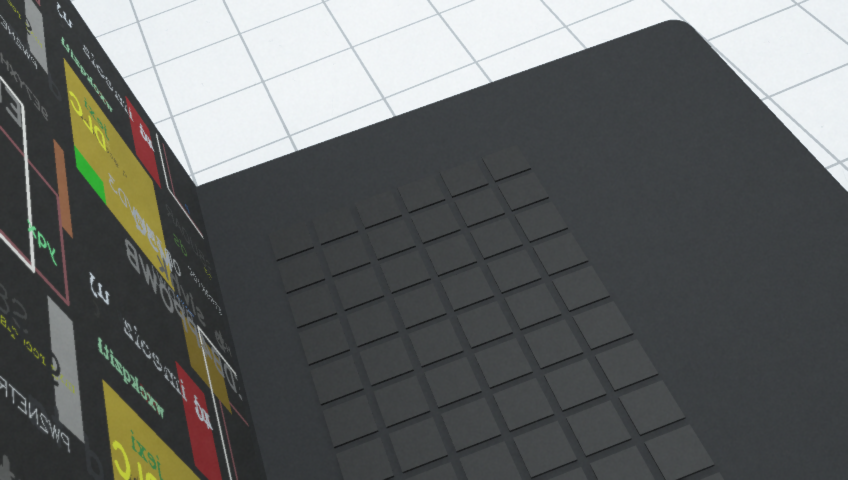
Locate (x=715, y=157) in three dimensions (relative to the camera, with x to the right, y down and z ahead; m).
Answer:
(0.117, -0.033, 0.414)

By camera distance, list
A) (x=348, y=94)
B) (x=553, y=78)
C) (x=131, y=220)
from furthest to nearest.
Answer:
(x=348, y=94) > (x=553, y=78) > (x=131, y=220)

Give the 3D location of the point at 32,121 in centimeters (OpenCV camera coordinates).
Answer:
(-10.4, -3.2, 27.6)

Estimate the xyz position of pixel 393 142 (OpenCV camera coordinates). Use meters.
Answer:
(-0.013, -0.043, 0.455)

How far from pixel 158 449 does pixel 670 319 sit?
0.618 feet

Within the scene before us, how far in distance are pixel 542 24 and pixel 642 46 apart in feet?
0.207

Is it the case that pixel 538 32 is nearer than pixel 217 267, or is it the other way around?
pixel 217 267

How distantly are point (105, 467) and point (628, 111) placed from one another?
290 millimetres

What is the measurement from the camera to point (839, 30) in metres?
0.471

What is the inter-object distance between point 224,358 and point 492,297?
0.328 feet

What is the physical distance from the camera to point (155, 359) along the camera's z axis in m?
0.287

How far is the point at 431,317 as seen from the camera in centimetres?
38.3

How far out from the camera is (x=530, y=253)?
1.302 ft

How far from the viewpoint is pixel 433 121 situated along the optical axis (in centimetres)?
46.0

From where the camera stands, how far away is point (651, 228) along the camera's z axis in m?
0.394

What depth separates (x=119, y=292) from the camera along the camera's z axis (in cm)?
28.3

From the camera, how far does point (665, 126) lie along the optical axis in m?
0.431

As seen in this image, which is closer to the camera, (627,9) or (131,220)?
(131,220)

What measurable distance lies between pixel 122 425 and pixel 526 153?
239 millimetres

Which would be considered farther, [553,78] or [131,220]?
[553,78]

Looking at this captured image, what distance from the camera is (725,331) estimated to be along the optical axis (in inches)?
14.04

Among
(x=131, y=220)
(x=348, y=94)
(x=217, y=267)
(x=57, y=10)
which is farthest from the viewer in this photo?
(x=348, y=94)

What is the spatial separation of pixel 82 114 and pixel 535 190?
0.179m
